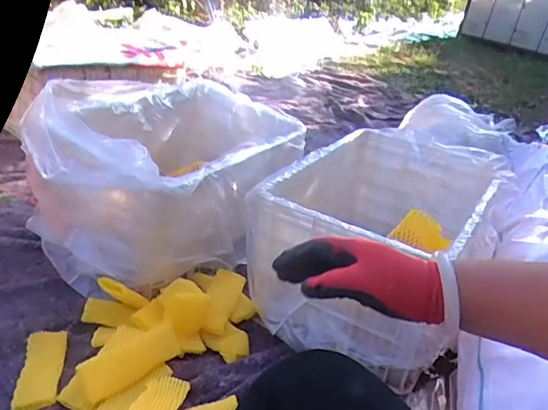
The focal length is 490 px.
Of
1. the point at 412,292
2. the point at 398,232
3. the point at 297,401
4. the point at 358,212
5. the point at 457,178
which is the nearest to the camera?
the point at 412,292

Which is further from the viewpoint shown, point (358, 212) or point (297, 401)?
point (358, 212)

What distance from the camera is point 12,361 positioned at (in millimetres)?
799

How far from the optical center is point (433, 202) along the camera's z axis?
1225mm

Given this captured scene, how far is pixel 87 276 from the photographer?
0.940m

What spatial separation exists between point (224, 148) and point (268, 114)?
173mm

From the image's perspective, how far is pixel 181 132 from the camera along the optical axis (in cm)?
130.6

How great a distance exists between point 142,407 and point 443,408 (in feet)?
1.660

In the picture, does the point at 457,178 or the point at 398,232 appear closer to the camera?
the point at 398,232

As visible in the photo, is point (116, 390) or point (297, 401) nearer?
point (297, 401)

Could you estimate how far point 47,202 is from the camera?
942 mm

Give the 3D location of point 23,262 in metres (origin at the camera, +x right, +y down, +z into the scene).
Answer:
(-0.535, 0.123, 1.042)

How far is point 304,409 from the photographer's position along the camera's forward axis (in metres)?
0.548

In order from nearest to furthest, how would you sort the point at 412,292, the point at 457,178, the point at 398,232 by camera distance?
the point at 412,292 → the point at 398,232 → the point at 457,178

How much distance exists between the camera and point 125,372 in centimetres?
72.7

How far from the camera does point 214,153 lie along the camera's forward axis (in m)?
1.344

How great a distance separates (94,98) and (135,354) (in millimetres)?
615

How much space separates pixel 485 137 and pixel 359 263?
177.7 centimetres

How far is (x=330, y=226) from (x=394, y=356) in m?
0.234

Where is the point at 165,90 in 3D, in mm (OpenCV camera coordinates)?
(-266, -283, 1207)

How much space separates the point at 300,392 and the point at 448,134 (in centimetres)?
171.3

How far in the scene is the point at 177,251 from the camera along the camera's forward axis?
0.889m

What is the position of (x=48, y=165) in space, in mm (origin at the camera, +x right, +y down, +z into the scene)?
(-379, -66, 821)
